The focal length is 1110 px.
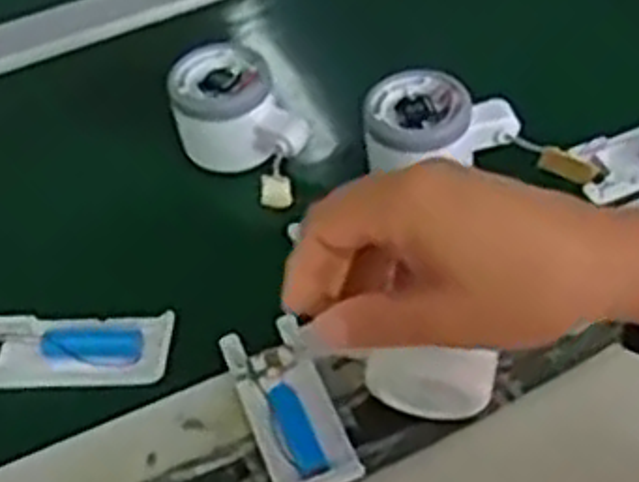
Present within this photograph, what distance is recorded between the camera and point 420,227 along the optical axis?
0.389 m

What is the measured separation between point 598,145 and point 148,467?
0.298m

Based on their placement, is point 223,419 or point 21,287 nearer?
point 223,419

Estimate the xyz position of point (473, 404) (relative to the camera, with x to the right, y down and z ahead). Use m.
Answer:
(0.071, 0.075, 0.506)

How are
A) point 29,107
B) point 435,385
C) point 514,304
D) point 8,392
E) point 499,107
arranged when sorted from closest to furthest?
1. point 514,304
2. point 435,385
3. point 8,392
4. point 499,107
5. point 29,107

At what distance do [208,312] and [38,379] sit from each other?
0.272 metres

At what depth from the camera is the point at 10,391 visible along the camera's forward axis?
561 millimetres

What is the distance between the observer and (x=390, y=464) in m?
0.498

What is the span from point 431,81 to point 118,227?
30.6 centimetres

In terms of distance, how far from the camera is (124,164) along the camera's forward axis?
800 millimetres

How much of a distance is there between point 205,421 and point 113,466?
4.7 centimetres

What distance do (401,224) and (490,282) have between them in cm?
3.8

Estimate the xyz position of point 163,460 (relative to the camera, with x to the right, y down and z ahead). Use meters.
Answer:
(-0.072, 0.102, 0.521)

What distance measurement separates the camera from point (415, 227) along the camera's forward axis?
1.279 feet

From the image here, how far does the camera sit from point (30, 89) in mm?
788

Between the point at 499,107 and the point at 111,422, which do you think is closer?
the point at 111,422

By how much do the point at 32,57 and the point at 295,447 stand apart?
0.396 metres

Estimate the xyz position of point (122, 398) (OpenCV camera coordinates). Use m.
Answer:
(-0.097, 0.078, 0.558)

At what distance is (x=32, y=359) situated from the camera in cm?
56.8

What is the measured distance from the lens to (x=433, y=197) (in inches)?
15.36

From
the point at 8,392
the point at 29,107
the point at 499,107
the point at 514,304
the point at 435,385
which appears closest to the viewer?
the point at 514,304

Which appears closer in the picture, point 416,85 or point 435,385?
point 435,385

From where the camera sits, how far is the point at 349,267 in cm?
44.3
